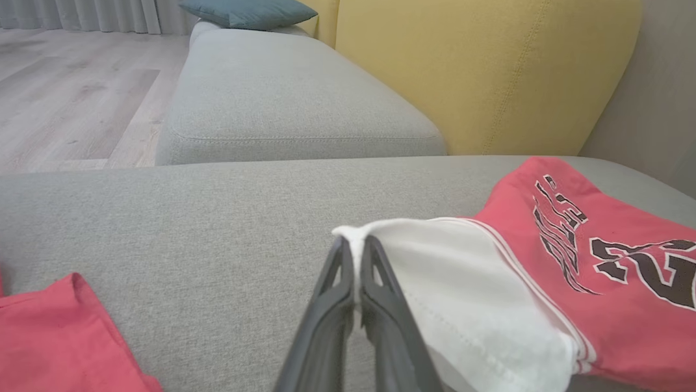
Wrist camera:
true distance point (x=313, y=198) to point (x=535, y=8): 526 mm.
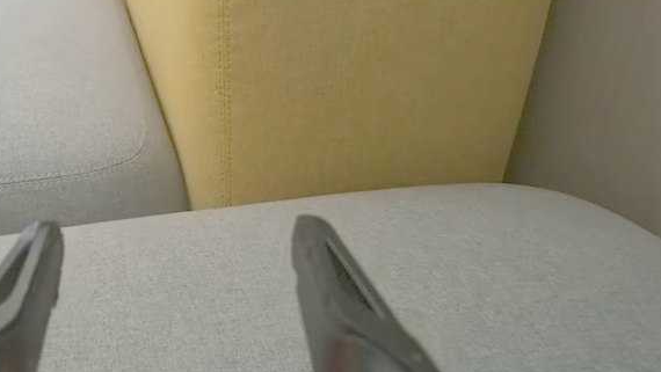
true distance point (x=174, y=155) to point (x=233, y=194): 123 mm.
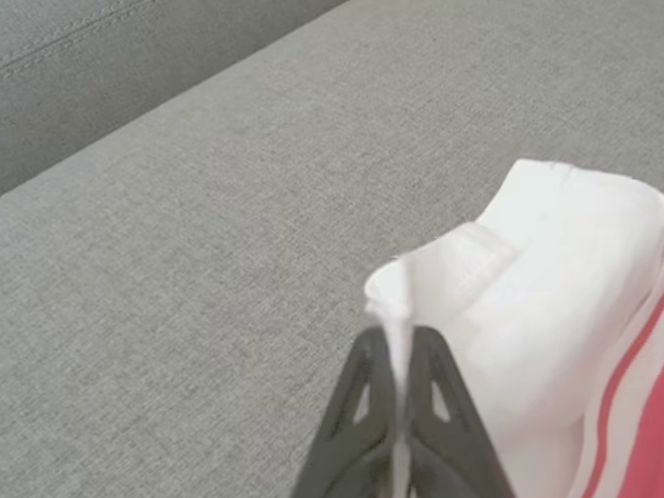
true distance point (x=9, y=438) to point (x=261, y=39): 351 mm.
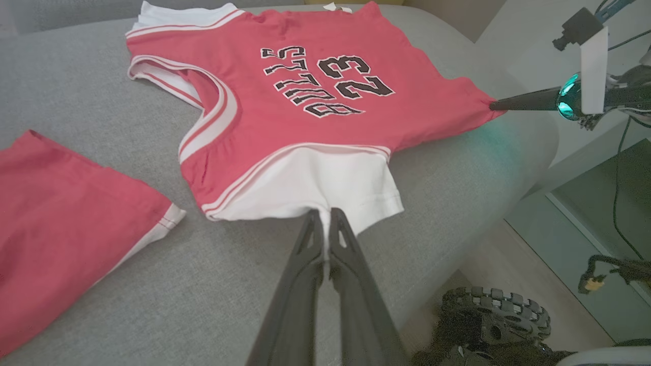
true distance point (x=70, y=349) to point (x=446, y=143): 418 mm.
